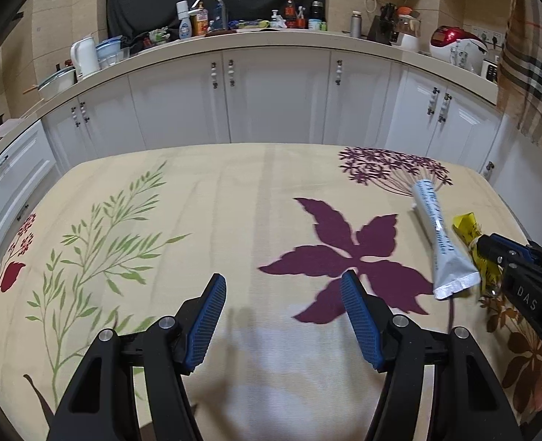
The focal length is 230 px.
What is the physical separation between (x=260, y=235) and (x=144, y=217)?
120 millimetres

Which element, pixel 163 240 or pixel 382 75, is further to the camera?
pixel 382 75

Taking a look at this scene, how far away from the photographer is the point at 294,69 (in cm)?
75.9

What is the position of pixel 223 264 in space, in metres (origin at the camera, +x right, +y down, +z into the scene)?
(-0.035, 0.032, 0.160)

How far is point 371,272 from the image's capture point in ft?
0.492

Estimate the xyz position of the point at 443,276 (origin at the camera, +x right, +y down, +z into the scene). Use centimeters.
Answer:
(12.9, 4.3, 12.9)

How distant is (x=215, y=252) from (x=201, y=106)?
888 millimetres

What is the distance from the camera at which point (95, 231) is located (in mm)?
187

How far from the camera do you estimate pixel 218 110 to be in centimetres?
87.3

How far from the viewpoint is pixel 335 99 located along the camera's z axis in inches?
34.01

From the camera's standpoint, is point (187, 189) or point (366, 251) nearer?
point (366, 251)

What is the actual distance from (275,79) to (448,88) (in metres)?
0.675

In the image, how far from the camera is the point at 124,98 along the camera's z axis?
750mm

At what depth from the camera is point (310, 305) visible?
13.6 centimetres

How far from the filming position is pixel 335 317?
0.129m

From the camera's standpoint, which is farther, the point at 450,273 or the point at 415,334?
the point at 450,273

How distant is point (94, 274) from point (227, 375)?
0.145 m

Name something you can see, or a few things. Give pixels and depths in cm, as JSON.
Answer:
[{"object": "cluttered counter", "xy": [243, 29], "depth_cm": 68.4}, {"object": "pouch", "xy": [440, 239], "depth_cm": 13.6}, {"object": "wrapper", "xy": [471, 231], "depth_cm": 14.6}]
